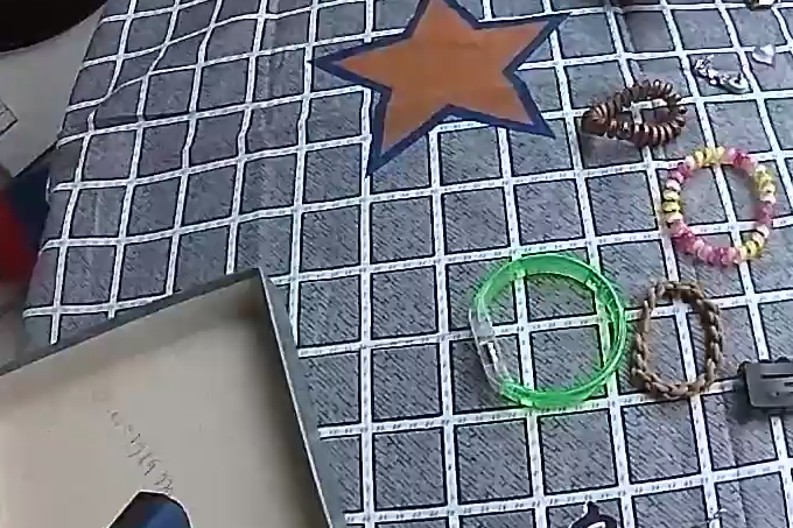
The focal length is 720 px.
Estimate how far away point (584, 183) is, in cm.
39.0
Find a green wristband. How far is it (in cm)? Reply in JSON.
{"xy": [523, 267], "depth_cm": 36.9}
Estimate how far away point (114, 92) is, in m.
0.446
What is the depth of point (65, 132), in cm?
43.5
